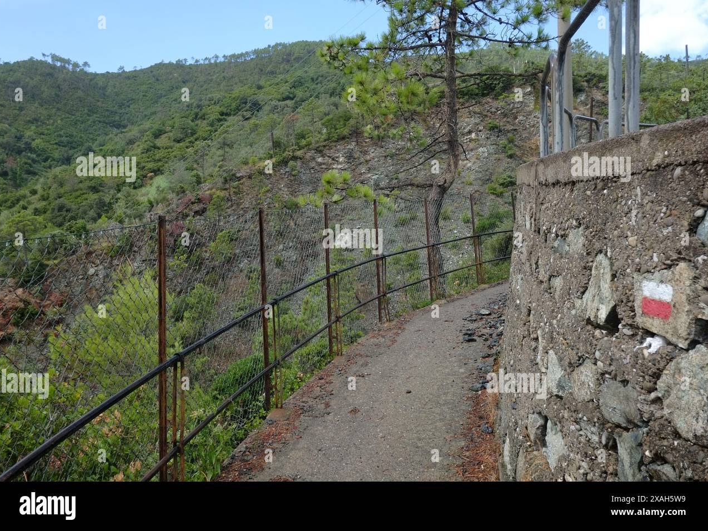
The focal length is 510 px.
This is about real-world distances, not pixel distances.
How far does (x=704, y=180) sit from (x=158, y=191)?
2759cm

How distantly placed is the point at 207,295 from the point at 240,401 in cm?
123

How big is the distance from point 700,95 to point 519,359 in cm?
1226

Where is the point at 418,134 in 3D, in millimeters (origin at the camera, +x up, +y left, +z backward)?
(2942, -1462, -11442)

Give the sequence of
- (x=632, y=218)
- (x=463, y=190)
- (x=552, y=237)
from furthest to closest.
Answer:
(x=463, y=190)
(x=552, y=237)
(x=632, y=218)

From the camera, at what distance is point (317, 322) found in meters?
8.21

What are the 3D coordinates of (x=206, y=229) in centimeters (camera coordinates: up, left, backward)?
(39, 157, -539)

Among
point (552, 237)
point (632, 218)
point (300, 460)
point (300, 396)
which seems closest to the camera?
point (632, 218)

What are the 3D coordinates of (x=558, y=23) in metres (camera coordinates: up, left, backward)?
(4.20, -3.55, -8.83)

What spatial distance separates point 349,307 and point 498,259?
4333 mm

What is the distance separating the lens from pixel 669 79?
63.0 ft

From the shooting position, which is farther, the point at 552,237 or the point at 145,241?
the point at 145,241

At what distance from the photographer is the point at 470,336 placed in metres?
7.59

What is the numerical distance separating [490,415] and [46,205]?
29.4 meters

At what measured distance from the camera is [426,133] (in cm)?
2634

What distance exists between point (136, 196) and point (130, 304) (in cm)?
2544

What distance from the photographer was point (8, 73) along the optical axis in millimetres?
56489

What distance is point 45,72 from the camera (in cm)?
5912

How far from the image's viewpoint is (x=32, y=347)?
3022 millimetres

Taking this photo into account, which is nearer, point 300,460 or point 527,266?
point 527,266

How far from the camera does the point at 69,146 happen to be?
141 feet

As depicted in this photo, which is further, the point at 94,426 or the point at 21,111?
the point at 21,111

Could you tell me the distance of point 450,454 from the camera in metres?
4.42
